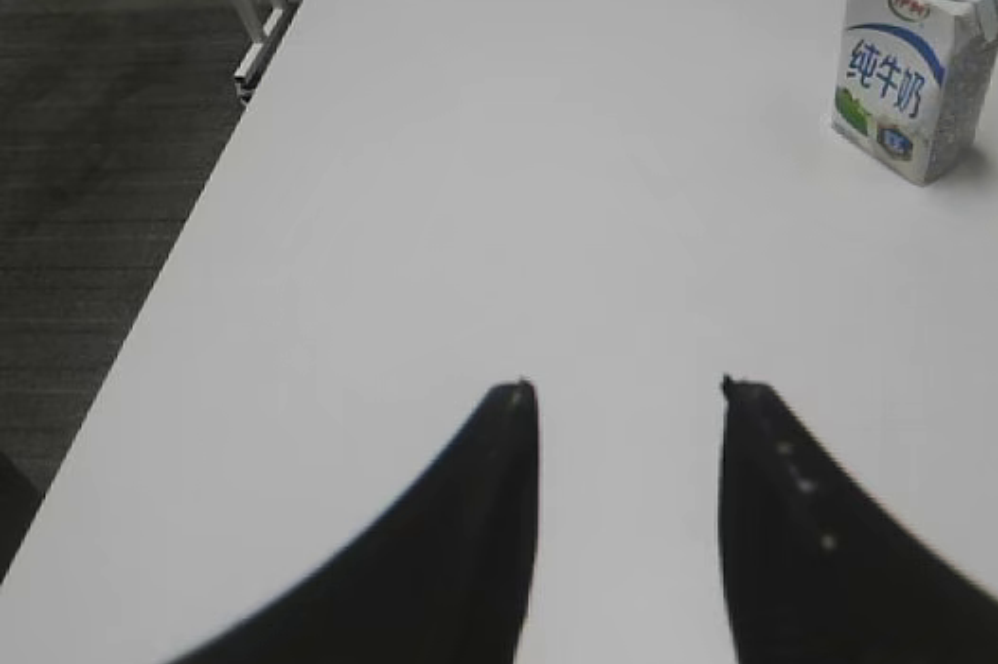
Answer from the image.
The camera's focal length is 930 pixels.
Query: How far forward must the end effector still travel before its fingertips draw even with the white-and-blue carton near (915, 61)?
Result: ~32 cm.
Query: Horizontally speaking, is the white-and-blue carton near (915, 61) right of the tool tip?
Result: Yes.
